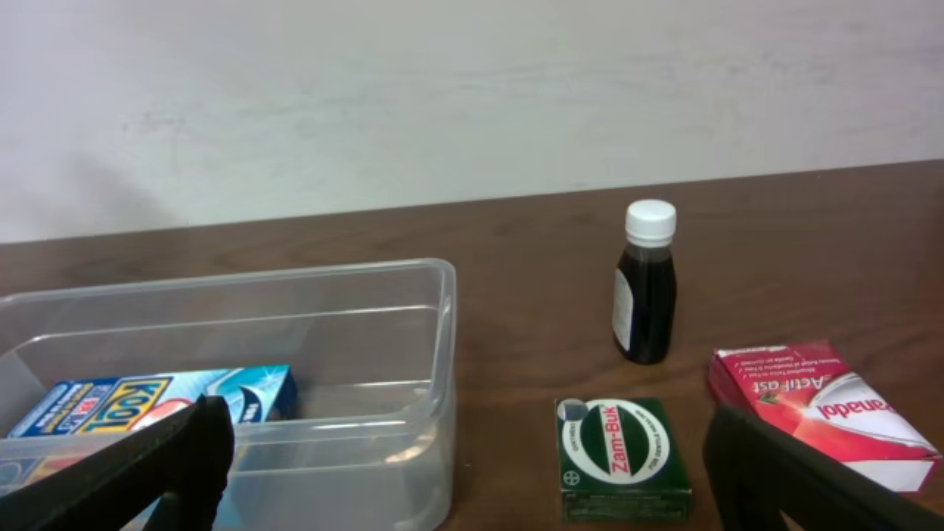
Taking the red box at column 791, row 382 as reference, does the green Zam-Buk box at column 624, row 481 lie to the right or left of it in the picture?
left
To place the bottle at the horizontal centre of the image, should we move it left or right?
left
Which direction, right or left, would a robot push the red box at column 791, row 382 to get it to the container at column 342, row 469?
left
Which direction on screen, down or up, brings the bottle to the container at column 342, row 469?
down
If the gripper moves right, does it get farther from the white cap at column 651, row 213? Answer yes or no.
no
